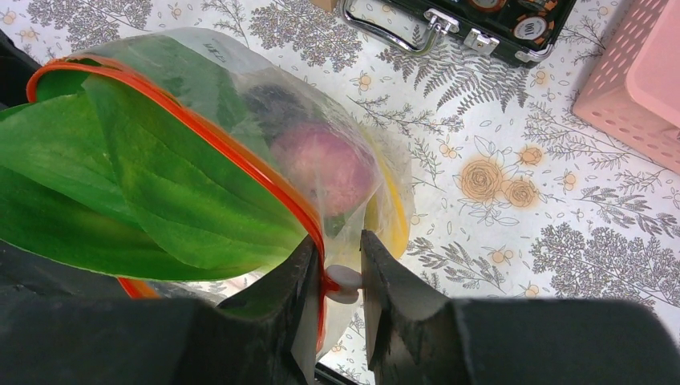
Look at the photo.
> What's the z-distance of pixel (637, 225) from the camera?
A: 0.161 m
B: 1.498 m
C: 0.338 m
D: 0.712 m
C
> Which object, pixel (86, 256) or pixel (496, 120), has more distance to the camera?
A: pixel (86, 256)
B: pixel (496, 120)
B
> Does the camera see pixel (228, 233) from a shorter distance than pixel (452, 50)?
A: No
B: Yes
B
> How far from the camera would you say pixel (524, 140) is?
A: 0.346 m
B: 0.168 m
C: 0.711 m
A
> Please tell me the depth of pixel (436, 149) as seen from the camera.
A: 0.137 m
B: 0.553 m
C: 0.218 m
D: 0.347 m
D
